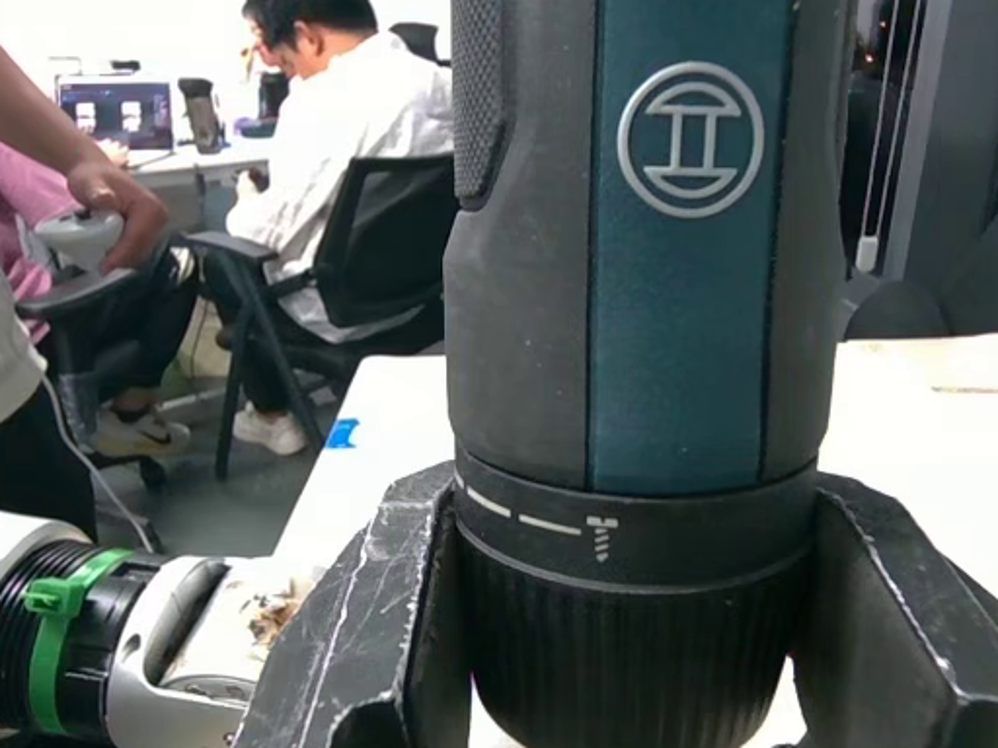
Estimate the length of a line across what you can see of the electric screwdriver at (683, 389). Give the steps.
Real span ~ 3.7 cm
Endpoints: (448, 385), (828, 392)
Apparent span = sqrt((828 - 448)**2 + (392 - 385)**2) = 380 px
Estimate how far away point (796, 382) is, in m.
0.070
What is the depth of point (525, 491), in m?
0.071
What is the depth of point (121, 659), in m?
0.201
